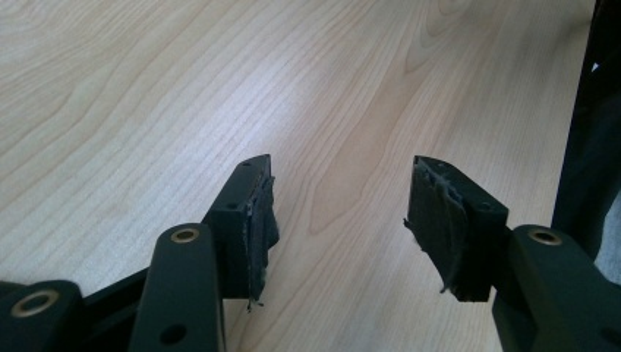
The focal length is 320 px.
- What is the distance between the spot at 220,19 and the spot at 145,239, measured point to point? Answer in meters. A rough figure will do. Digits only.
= 0.13
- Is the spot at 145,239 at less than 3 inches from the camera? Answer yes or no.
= No.
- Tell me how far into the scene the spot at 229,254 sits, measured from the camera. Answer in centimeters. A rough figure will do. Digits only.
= 8
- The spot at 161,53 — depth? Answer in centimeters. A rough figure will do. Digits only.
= 17
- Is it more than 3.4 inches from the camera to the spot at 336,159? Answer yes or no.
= Yes.
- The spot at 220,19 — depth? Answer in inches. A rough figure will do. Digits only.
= 7
